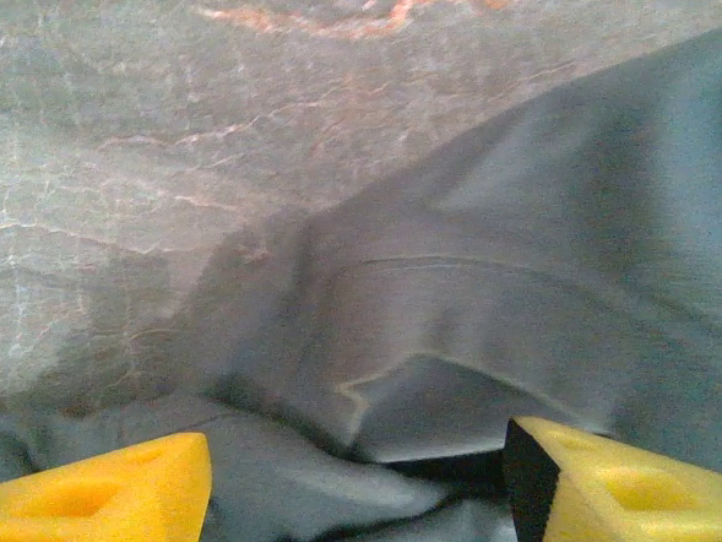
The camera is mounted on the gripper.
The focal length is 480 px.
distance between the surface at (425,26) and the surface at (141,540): 24.8 cm
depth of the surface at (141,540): 6.6 cm
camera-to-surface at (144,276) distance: 18.5 cm
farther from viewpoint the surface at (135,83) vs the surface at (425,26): The surface at (425,26)
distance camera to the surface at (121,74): 18.2 cm
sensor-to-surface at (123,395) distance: 18.1 cm
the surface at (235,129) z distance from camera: 20.1 cm
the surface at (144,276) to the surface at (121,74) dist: 7.9 cm
